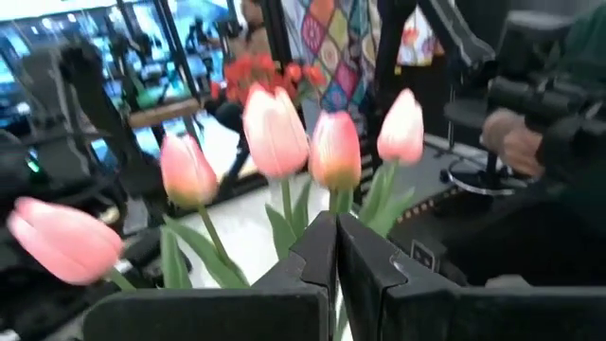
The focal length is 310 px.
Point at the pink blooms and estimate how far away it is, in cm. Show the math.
Location: (275, 133)
Opposite edges: (247, 141), (299, 119)
Apparent span = sqrt((299 - 247)^2 + (141 - 119)^2) = 56 px
Physical span: about 3.1 cm
Depth = focal length * physical span / apparent span = 310 * 3.1 / 56 = 17.2 cm
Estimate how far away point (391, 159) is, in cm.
20.5
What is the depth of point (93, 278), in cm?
14.8
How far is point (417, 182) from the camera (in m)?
2.189
